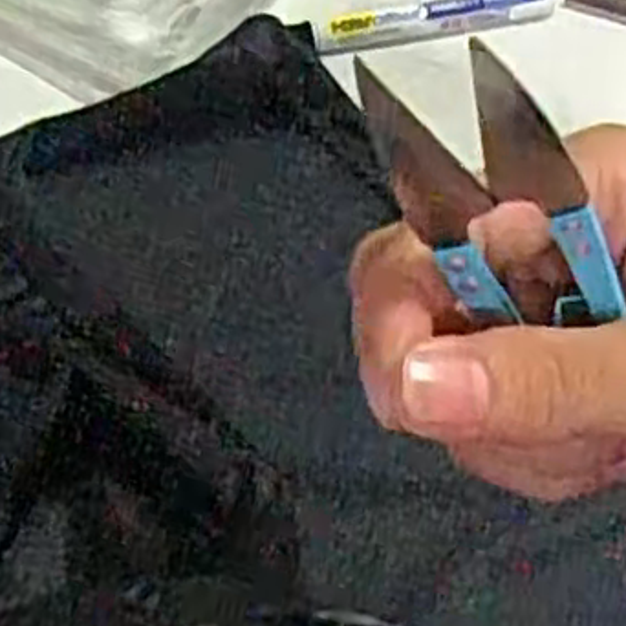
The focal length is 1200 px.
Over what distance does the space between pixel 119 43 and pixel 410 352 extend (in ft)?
1.187

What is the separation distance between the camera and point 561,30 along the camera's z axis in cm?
52.1

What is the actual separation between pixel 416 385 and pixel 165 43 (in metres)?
0.362

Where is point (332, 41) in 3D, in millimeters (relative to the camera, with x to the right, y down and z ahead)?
(8, -119, 516)

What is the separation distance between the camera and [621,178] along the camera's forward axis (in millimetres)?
224

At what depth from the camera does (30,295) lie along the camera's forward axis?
17.47 inches

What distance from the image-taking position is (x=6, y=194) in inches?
18.46

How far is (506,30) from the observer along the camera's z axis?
1.720 ft

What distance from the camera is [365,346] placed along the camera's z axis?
7.87 inches

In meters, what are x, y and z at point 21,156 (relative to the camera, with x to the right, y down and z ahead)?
(-0.117, -0.063, 0.475)

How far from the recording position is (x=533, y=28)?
522 mm

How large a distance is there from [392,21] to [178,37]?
0.310ft

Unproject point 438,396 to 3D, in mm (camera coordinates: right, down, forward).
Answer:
(20, 13, 190)

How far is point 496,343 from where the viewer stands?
7.78 inches

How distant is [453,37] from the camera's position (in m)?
0.518

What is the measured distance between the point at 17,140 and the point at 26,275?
6.5 centimetres
